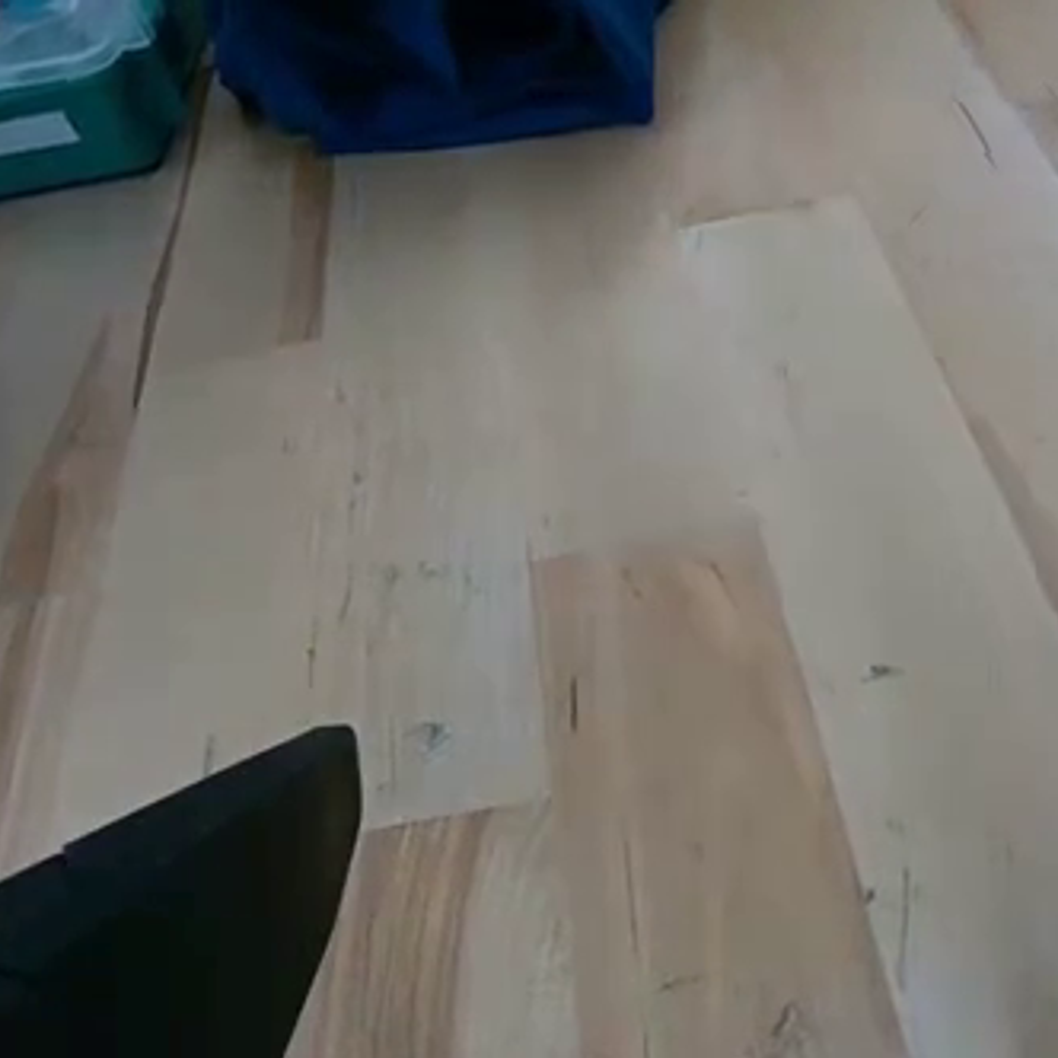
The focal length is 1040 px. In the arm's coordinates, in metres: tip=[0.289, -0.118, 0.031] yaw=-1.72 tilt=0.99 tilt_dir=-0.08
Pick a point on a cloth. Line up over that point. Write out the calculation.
Cloth: pixel (368, 74)
Spot straight below the gripper: (750, 920)
Error right in the picture ≈ -0.087 m
Error up in the picture ≈ 0.228 m
Picture right, in the arm's axes = (cos(yaw), sin(yaw)) = (cos(-1.72), sin(-1.72)) = (-0.149, -0.989)
Picture up, in the arm's axes = (-sin(yaw), cos(yaw)) = (0.989, -0.149)
Move = error right × picture right + error up × picture up = -0.087 × (-0.149, -0.989) + 0.228 × (0.989, -0.149) = (0.238, 0.052) m
Goal = tip + move = (0.289, -0.118) + (0.238, 0.052) = (0.527, -0.066) m
Length of the move = √(0.238² + 0.052²) = 0.244 m
Already lined up (within 0.02 m)? 0.244 ≥ 0.02, so no
